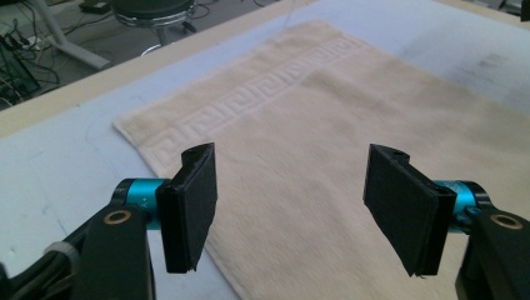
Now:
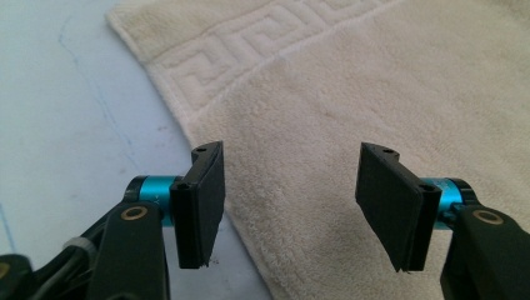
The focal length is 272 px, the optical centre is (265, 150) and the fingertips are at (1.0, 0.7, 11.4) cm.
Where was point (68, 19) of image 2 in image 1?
[90, 126]
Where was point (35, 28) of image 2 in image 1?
[71, 133]
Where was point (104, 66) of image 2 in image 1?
[113, 151]
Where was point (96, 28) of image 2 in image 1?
[107, 130]
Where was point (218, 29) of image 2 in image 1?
[175, 123]
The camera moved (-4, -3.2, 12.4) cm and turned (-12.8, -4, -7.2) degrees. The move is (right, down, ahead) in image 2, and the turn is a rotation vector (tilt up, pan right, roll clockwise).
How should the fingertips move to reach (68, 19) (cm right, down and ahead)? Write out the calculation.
Same point in image 1: (90, 126)
Lens distortion: small
Corrected for the turn = (90, 126) rotated by (12.8, 4, 7.2) degrees = (115, 44)
Disparity in x = 115 − 68 = 47 px
Pixels from centre = 115 − 265 = -150 px
Depth = (focal length × move right − pixels from centre × move ahead) ÷ disparity = (272 × (-4) − (-150) × 12.4) ÷ 47 = (-1088 − (-1860)) ÷ 47 = 772 ÷ 47 = 16.4 cm
Right of the camera ≈ -12.0 cm
Down from the camera ≈ -8.0 cm
Offset = (right, down, depth) − fingertips = (-12.0, -8.0, 16.4) − (1.0, 0.7, 11.4) = (-13.0, -8.7, 5.0) cm
Between the fingers? no
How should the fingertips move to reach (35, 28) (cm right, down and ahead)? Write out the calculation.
Same point in image 1: (71, 133)
Lens distortion: small
Corrected for the turn = (71, 133) rotated by (12.8, 4, 7.2) degrees = (97, 49)
Disparity in x = 97 − 35 = 62 px
Pixels from centre = 97 − 265 = -168 px
Depth = (focal length × move right − pixels from centre × move ahead) ÷ disparity = (272 × (-4) − (-168) × 12.4) ÷ 62 = (-1088 − (-2083.2)) ÷ 62 = 995.2 ÷ 62 = 16.1 cm
Right of the camera = (x − centre x) × depth ÷ focal length = (35 − 265) × 16.1 ÷ 272 = -13.6 cm
Down from the camera = (y − centre y) × depth ÷ focal length = (28 − 150) × 16.1 ÷ 272 = -7.2 cm
Offset = (right, down, depth) − fingertips = (-13.6, -7.2, 16.1) − (1.0, 0.7, 11.4) = (-14.6, -7.9, 4.7) cm
Between the fingers? no
